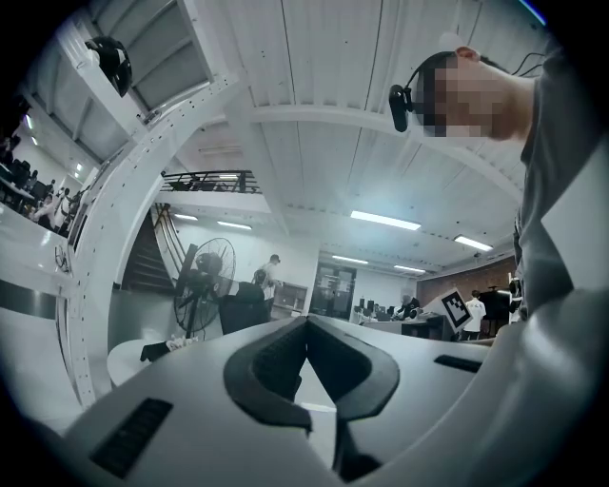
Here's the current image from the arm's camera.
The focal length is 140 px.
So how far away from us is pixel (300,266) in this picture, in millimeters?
4019 mm
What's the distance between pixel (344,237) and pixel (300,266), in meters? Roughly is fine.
1.52 m
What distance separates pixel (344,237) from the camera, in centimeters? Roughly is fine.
398 cm
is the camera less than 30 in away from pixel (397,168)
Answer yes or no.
no
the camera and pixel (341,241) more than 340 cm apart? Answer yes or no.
yes
